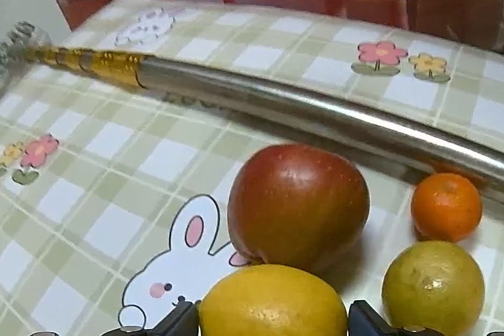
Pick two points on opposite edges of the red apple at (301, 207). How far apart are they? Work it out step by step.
Physical size ≈ 6.5 cm
Opposite edges: (229, 195), (367, 219)
Size in the image = √((367 - 229)² + (219 - 195)²) = 140 px
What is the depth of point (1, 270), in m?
0.242
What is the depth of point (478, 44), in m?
0.464
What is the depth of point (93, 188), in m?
0.268
